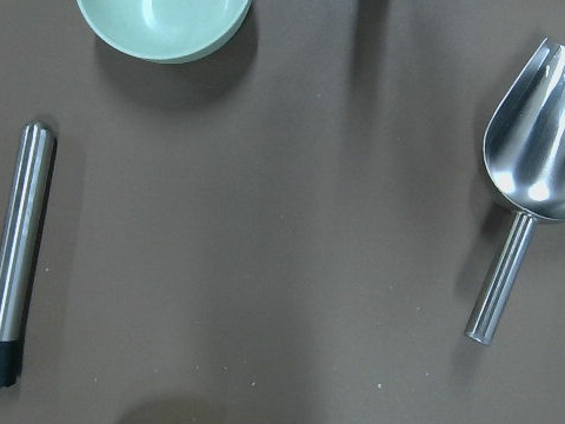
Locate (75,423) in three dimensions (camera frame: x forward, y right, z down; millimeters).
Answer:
(439, -163, 167)

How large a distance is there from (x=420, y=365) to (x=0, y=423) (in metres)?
0.336

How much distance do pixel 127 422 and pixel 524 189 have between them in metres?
0.351

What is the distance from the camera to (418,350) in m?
0.414

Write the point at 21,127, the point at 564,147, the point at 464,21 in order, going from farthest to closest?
the point at 21,127, the point at 464,21, the point at 564,147

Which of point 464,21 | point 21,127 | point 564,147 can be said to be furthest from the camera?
point 21,127

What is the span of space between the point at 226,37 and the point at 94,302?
0.232 meters

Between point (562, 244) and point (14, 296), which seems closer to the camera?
point (562, 244)

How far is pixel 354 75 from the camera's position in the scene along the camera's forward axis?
435 mm

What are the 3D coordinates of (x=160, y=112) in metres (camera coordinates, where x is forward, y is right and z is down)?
(0.451, -0.099, -0.081)

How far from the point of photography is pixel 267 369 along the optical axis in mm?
426

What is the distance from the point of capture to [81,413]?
1.442 feet

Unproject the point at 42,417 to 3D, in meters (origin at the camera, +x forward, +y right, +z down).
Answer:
(0.443, -0.189, 0.163)

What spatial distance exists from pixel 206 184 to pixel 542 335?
0.286 metres

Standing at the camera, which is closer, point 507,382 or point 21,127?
point 507,382

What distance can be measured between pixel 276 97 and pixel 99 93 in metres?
0.147

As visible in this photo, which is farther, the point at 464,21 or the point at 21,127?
the point at 21,127

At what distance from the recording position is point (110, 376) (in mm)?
439

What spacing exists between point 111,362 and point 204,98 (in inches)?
8.80

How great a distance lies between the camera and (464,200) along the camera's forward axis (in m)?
0.418

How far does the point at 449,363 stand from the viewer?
16.15 inches

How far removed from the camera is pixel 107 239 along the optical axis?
1.470 ft

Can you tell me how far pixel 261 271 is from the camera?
43.2 cm
